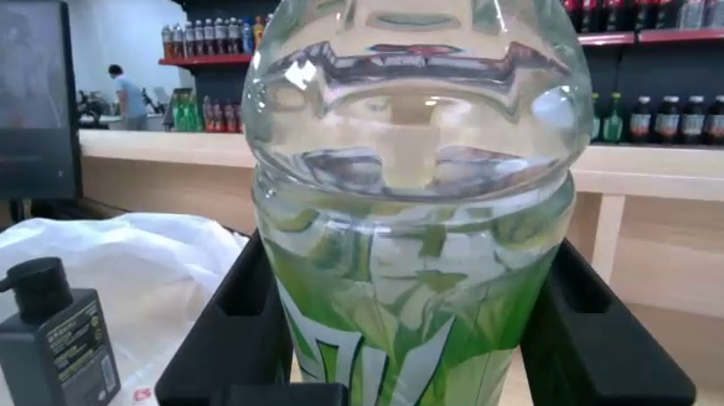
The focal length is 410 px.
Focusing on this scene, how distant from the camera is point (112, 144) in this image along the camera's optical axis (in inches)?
23.93

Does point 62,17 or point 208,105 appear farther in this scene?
point 208,105

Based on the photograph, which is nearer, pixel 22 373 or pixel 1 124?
pixel 22 373

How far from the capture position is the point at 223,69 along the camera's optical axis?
2.350m

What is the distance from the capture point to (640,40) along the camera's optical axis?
1.511 m

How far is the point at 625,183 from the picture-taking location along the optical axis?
34.1 cm

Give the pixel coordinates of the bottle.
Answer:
[417, 198]

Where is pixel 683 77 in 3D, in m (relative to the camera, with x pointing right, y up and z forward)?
(1.322, 0.518, 1.633)

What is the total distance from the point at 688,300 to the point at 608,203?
0.182 meters

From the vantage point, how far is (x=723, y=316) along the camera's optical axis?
415 mm

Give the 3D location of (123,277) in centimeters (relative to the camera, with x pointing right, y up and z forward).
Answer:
(-24.5, -7.7, 42.0)

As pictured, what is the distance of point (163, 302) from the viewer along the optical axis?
452mm

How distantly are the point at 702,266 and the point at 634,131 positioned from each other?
1.469m

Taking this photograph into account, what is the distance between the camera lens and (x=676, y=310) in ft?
1.415

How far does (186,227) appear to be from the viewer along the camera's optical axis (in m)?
0.445

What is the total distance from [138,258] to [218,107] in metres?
2.116

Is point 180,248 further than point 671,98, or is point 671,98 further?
point 671,98

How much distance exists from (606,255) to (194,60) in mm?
2253
